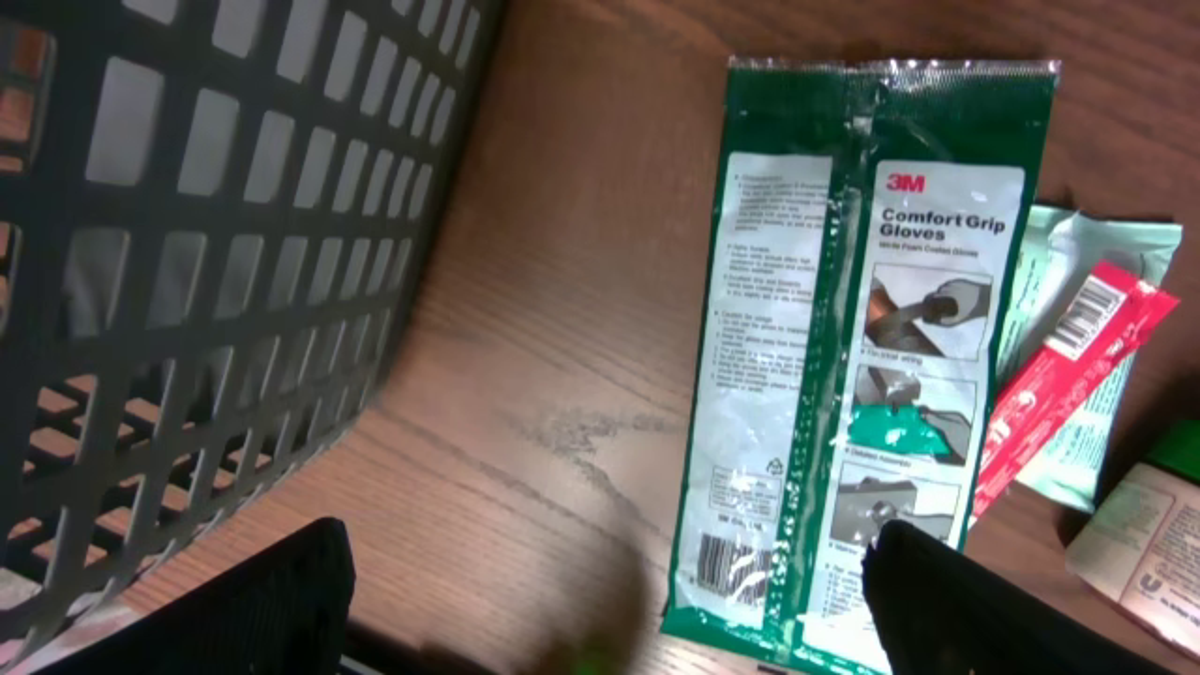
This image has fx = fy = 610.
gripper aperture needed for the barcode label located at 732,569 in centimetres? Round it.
about 3 centimetres
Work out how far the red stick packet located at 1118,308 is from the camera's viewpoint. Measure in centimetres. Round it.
about 25 centimetres
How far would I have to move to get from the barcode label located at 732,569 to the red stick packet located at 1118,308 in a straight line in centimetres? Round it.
about 21 centimetres
